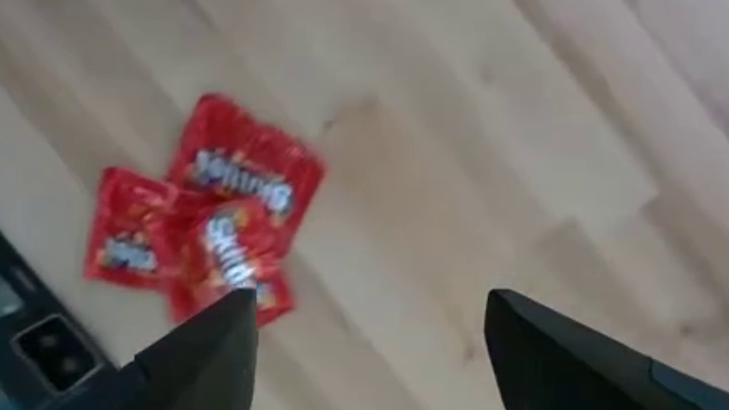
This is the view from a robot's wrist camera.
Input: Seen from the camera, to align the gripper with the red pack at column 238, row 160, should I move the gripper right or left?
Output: left
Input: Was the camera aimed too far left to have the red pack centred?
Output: no
